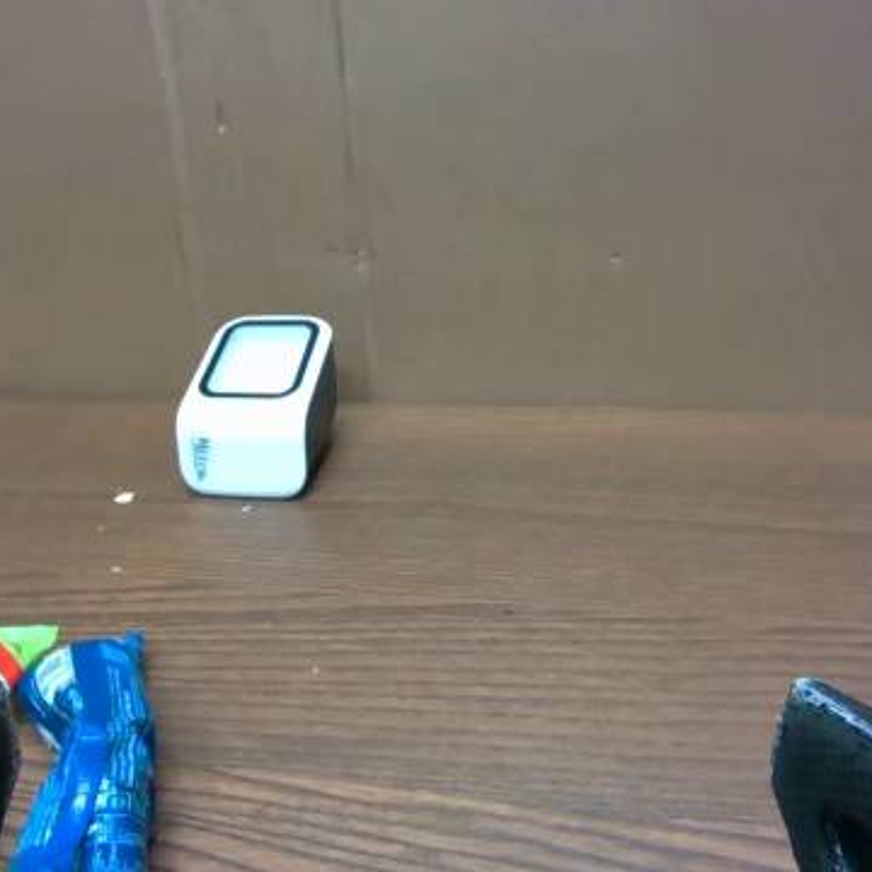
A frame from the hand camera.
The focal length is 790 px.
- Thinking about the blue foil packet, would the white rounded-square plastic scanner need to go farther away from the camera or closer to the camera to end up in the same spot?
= closer
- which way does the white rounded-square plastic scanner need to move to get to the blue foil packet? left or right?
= left
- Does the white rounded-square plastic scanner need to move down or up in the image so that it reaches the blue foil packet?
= down
